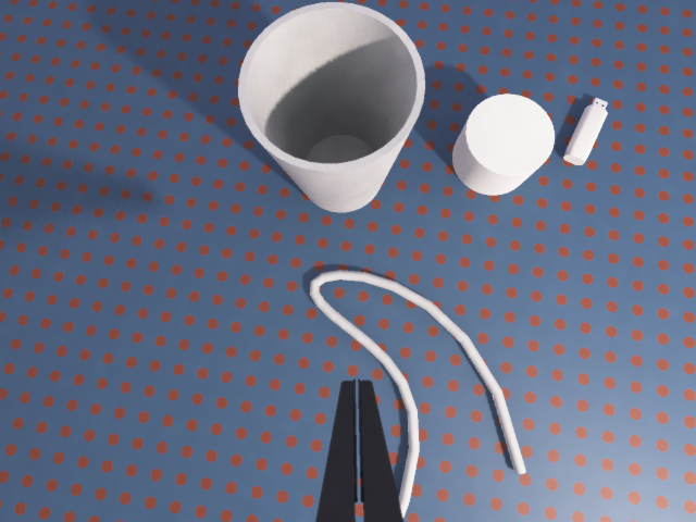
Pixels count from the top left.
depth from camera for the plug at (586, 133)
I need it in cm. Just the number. 22.2
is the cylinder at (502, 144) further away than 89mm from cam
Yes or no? yes
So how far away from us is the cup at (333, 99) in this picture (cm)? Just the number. 20.1
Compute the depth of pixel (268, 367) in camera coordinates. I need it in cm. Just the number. 21.2
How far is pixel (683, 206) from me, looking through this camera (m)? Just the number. 0.220
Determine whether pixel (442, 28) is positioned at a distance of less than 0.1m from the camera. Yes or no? no
